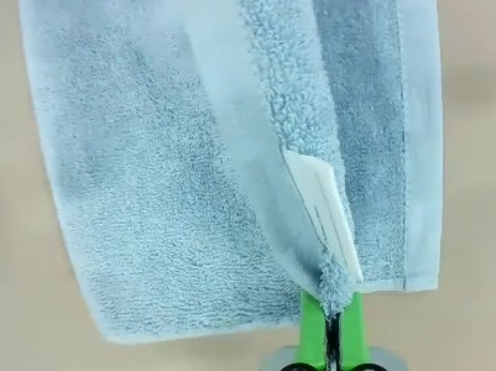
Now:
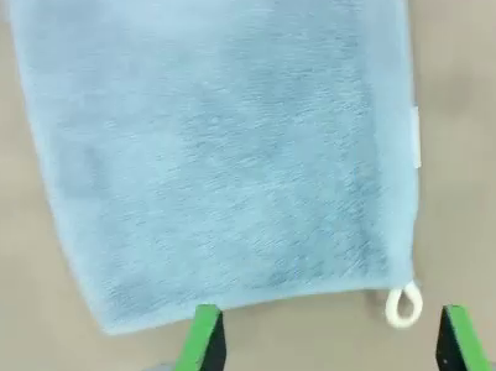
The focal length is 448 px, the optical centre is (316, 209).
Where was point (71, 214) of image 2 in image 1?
[70, 215]
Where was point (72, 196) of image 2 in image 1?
[71, 196]
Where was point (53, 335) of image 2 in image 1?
[53, 339]
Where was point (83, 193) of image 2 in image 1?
[83, 194]
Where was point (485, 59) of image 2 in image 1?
out of view
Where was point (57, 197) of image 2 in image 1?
[56, 197]
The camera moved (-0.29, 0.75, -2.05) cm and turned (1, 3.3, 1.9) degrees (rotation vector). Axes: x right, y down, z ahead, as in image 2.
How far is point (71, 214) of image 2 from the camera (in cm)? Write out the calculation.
Match in image 1: (70, 215)
Lens distortion: too large to triangulate
Depth ~ 20.3 cm
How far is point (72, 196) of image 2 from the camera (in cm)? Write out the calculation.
Match in image 1: (71, 196)
Lens distortion: too large to triangulate
Depth ~ 20.0 cm
